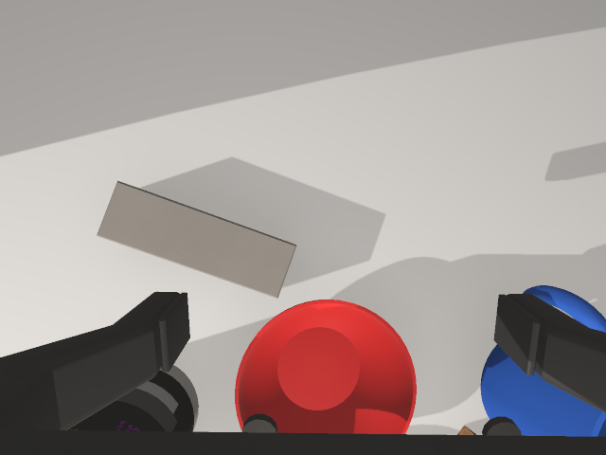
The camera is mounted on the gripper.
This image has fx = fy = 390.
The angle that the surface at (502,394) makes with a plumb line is 5°.
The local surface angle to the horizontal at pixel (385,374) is 54°.
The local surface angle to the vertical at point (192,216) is 90°.
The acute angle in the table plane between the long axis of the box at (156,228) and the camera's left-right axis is 20°.
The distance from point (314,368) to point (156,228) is 0.13 metres.
